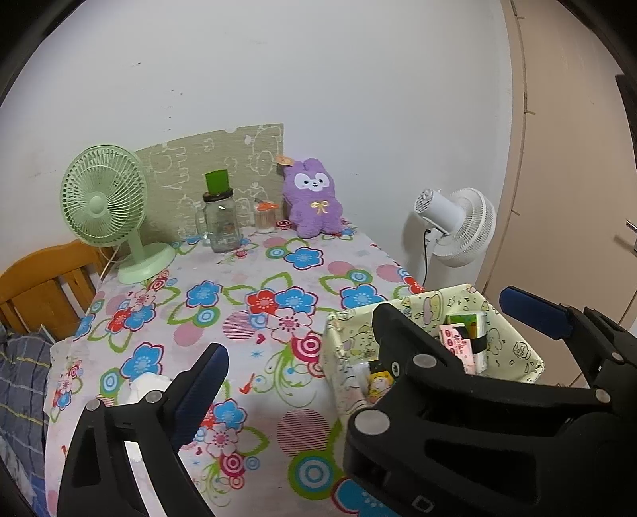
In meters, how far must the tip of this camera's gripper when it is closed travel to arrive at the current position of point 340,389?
0.094

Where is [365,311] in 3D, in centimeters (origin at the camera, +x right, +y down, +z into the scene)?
(4.5, 3.4, 24.4)

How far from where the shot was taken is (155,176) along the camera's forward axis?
1.660 feet

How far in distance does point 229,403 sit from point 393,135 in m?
0.823

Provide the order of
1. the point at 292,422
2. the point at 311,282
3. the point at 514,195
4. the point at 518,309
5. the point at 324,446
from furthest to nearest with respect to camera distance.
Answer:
the point at 514,195
the point at 311,282
the point at 292,422
the point at 324,446
the point at 518,309

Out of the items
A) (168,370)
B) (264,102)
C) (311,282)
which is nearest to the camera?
(168,370)

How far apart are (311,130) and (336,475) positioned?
73.7 centimetres

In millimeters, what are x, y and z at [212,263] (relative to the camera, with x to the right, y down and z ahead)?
(-246, -34, 515)

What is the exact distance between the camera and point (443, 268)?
113.3 cm

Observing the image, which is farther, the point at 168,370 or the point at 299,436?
the point at 168,370

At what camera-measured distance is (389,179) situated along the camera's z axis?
762 millimetres

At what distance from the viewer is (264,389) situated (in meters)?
0.271

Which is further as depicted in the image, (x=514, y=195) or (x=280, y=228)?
(x=514, y=195)

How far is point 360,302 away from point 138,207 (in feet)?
1.534

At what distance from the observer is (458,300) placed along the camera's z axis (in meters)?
0.282

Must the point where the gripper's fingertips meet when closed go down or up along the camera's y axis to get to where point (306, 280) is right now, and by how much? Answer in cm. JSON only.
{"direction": "up", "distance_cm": 3.1}

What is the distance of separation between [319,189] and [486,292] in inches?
45.40

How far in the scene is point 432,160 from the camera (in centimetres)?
77.2

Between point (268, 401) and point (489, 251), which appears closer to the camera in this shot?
point (268, 401)

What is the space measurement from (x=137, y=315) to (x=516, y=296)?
540 mm

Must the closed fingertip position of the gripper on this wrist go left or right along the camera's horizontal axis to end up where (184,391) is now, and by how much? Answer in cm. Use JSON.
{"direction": "left", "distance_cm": 5.1}

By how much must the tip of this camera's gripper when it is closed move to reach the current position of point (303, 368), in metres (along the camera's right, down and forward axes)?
(-0.023, 0.081, 0.170)

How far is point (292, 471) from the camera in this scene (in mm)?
189

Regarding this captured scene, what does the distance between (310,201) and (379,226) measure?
365mm

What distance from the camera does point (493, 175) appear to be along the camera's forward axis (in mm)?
904

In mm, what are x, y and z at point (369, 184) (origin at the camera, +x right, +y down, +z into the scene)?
(157, -306, 749)

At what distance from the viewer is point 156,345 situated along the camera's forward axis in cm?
31.6
